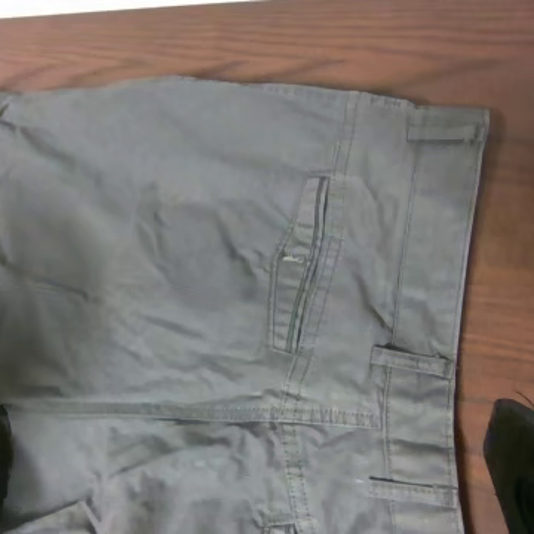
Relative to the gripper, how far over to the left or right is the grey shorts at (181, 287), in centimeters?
Left 5.2 cm
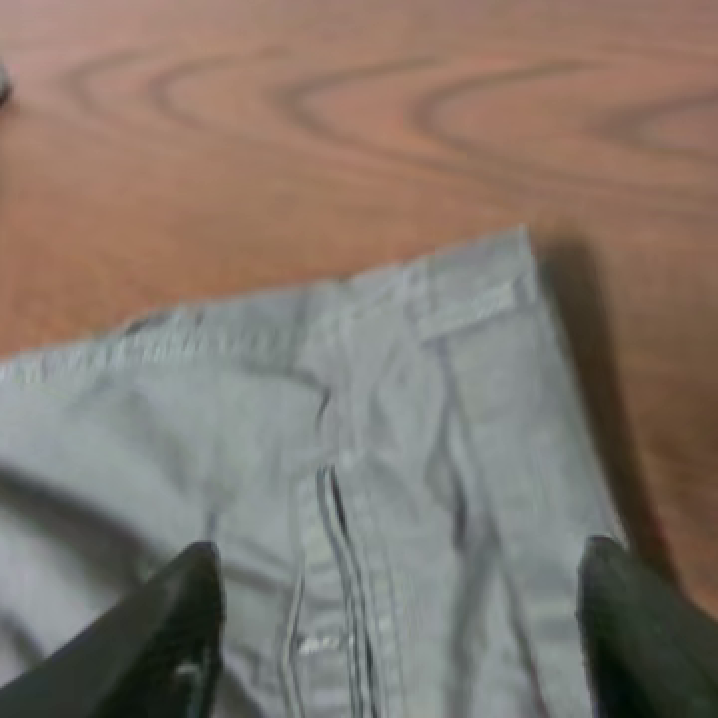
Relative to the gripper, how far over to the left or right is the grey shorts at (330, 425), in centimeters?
Left 2.8 cm
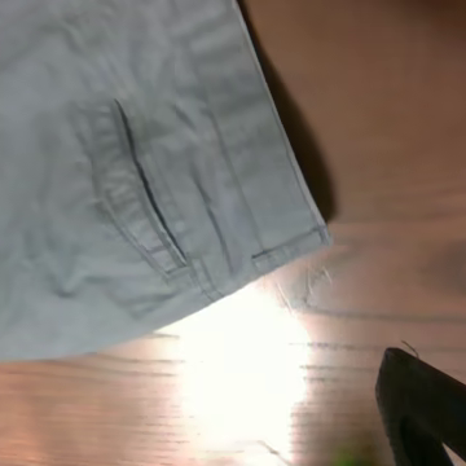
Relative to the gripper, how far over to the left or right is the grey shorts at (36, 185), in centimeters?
Left 11.2 cm
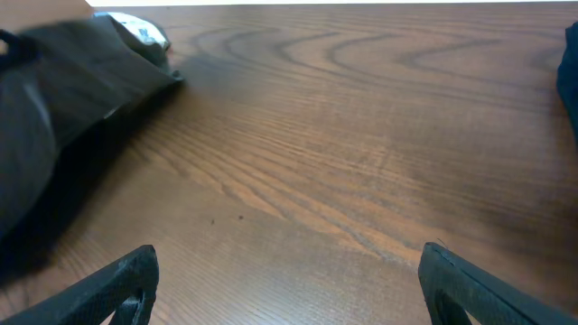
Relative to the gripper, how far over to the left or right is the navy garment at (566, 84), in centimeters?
Right 26.2 cm
